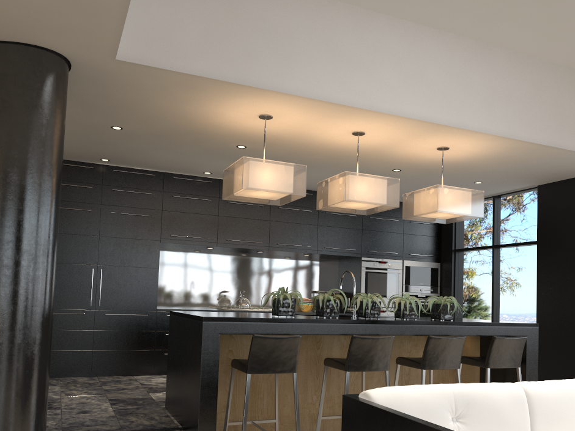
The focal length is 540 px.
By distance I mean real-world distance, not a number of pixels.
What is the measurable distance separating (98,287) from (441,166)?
4.17 m

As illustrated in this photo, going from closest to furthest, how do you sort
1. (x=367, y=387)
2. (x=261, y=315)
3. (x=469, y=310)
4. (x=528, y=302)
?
(x=261, y=315), (x=367, y=387), (x=528, y=302), (x=469, y=310)

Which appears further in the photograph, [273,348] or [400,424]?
[273,348]

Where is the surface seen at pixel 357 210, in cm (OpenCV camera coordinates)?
(67, -4, 519)

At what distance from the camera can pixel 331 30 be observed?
4343 millimetres

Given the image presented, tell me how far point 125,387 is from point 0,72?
11.1ft

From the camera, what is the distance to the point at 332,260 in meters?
8.35

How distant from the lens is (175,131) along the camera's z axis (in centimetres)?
515

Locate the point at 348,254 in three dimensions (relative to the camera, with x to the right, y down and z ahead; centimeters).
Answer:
(88, 56, 769)

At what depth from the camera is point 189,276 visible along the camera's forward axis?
7444mm

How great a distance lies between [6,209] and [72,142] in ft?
8.25

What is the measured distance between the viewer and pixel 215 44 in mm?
3943

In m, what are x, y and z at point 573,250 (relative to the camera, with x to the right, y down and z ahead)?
(3.30, 0.40, 6.19)

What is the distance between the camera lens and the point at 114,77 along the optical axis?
396 cm

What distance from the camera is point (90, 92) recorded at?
13.9 feet

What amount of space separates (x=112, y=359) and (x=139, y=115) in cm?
306

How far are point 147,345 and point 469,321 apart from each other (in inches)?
149

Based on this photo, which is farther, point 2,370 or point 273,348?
point 273,348

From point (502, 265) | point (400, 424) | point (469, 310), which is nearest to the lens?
point (400, 424)

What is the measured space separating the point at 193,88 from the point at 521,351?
11.5 ft

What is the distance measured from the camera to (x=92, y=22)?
3.18 meters

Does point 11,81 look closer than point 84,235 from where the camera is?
Yes

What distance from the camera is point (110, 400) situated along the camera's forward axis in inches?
191
